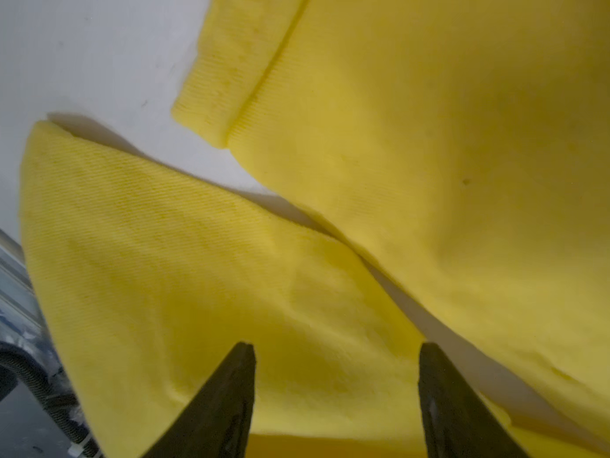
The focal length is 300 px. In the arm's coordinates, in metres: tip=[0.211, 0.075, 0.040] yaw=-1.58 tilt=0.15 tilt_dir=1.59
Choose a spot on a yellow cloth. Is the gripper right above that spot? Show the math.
Yellow cloth: at (169, 272)
Going straight down, the gripper lands at: (344, 301)
Offset right in the image ≈ -0.074 m
Offset up in the image ≈ 0.004 m
Image right, in the arm's axes = (cos(yaw), sin(yaw)) = (cos(-1.58), sin(-1.58)) = (-0.009, -1.000)
Image up, in the arm's axes = (-sin(yaw), cos(yaw)) = (1.000, -0.009)
Move = offset right × image right + offset up × image up = -0.074 × (-0.009, -1.000) + 0.004 × (1.000, -0.009) = (0.005, 0.074) m
Goal = tip + move = (0.211, 0.075) + (0.005, 0.074) = (0.216, 0.149) m
Length of the move = √(0.005² + 0.074²) = 0.074 m
Lined up (within 0.02 m)? 0.074 ≥ 0.02, so no
